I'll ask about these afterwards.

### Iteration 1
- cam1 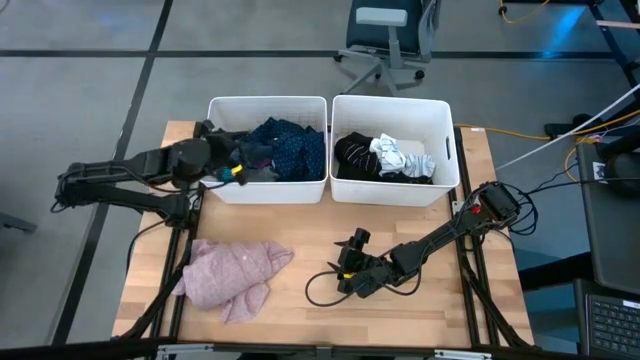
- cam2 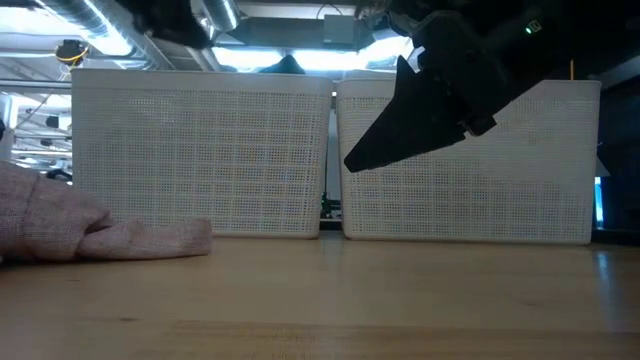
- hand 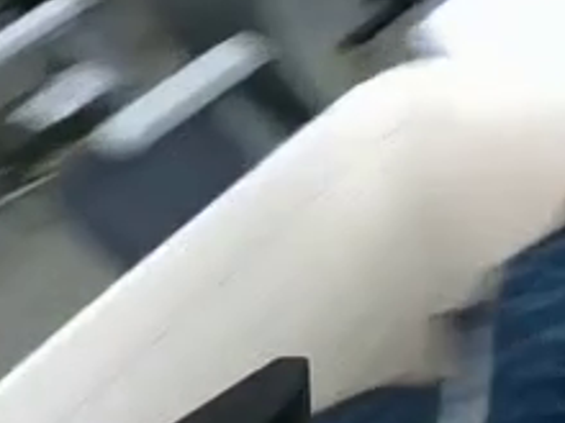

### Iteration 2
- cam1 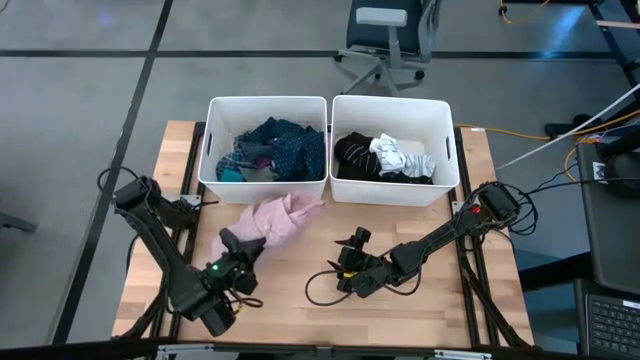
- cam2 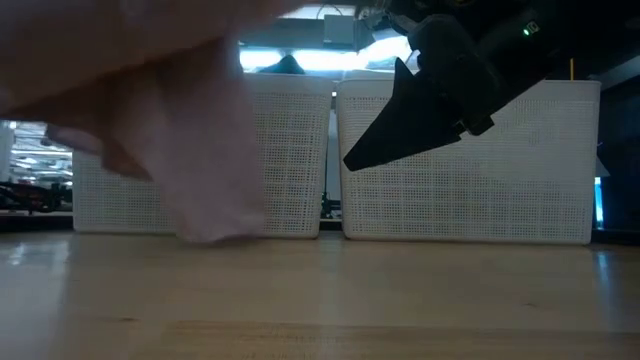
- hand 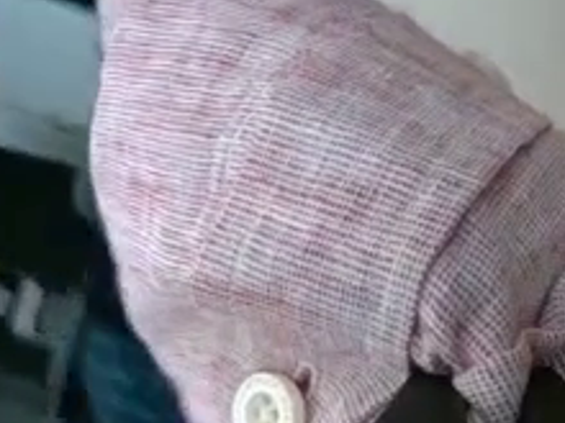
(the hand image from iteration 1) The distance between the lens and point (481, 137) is 0.377 m.
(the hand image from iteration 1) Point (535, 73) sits 0.357 m from the camera.
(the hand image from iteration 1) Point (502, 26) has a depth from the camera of 0.422 m.
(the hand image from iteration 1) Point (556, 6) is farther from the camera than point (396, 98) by 0.058 m.
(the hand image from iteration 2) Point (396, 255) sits 0.094 m from the camera.
